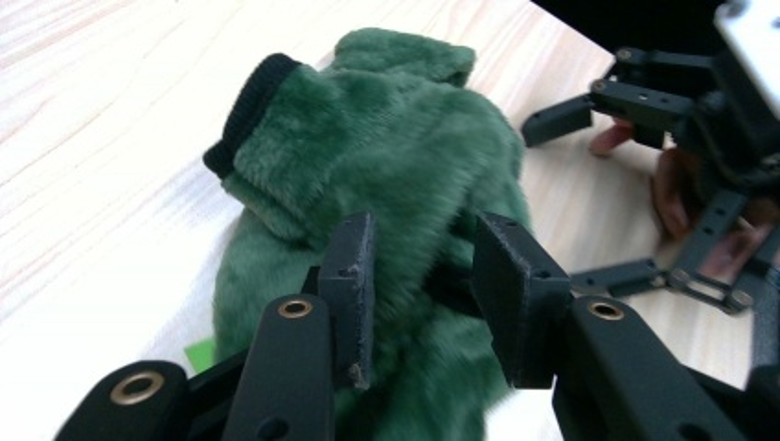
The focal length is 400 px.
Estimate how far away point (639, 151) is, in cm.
28.2
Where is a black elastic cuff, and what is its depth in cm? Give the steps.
Pixel: (276, 67)
Edge pixels: (211, 170), (283, 55)
Size in the image = √((283 - 211)² + (170 - 55)²) = 136 px
Physical size ≈ 5.3 cm
Depth = focal length × physical size / size in the image = 400 × 5.3 / 136 = 15.6 cm
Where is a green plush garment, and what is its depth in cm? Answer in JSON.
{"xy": [367, 135], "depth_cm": 15.3}
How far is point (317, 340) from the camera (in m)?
0.062
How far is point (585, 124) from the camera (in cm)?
23.9
